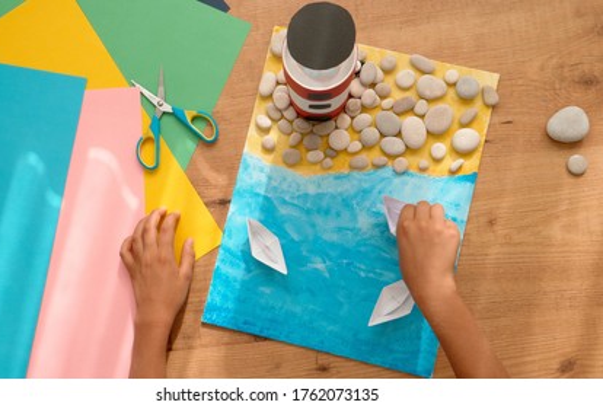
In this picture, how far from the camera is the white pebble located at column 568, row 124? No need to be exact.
124cm
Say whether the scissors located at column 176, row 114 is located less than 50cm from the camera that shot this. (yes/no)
no
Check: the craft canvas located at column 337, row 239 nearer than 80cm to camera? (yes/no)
no
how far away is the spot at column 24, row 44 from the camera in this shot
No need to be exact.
130cm
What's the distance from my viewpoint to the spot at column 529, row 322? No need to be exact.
124cm
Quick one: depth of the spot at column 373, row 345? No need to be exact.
124cm
